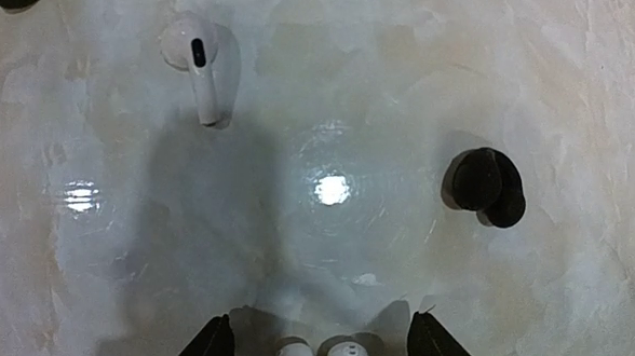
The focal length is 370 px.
<question>If the photo were rotated 180 degrees, which side of the white stemmed earbud at column 199, row 67 would the black bud at column 485, row 187 be on, left or right?</question>
<answer>Left.</answer>
<question>Splitting the photo down the middle, which half would be safe to throw away if the white stemmed earbud at column 199, row 67 is needed, left or right?</question>
<answer>Right.</answer>
<question>Would a small move of the gripper to the camera's left take it farther from the black bud at column 485, row 187?</question>
<answer>Yes.</answer>
<question>Trimming the picture strip by strip from its top, does the black bud at column 485, row 187 survive longer than the white stemmed earbud at column 199, row 67?</question>
<answer>Yes.</answer>
